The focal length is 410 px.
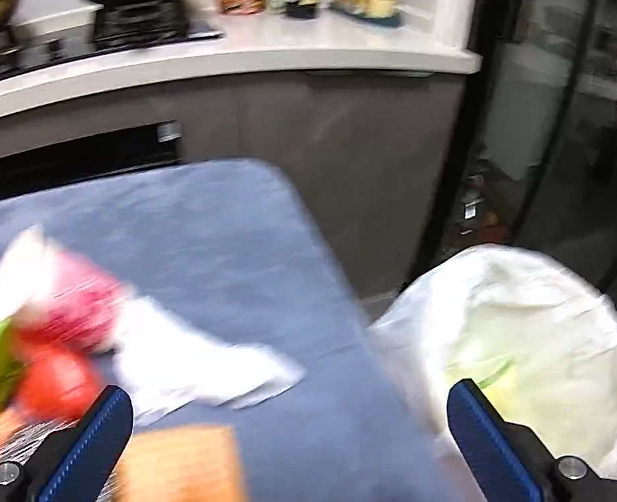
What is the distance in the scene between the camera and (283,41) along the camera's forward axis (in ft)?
2.312

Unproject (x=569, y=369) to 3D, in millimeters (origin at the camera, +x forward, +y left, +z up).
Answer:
(389, -303, -131)

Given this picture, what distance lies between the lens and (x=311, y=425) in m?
0.242

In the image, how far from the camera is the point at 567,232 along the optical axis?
2.410 ft

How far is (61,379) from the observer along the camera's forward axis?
0.196 m

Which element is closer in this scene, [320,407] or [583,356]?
[320,407]

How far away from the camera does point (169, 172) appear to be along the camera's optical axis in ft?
1.460

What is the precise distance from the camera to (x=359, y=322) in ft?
1.023

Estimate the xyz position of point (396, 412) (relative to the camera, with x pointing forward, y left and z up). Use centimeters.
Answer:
(25.5, -6.0, -10.7)

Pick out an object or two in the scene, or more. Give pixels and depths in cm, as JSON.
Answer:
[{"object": "pink cup", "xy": [79, 302], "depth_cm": 21.9}, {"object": "blue table", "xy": [219, 235], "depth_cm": 36.8}, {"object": "white bag", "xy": [539, 348], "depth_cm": 41.8}, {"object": "kitchen counter", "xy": [165, 61], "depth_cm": 59.2}]

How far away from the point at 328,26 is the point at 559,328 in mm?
796

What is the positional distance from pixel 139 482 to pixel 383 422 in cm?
15.6

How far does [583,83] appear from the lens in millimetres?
600

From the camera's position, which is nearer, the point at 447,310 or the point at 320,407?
the point at 320,407

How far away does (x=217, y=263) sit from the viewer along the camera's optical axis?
340 mm

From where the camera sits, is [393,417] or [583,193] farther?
[583,193]

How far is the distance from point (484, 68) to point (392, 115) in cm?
28.4

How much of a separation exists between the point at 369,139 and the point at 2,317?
0.794 m
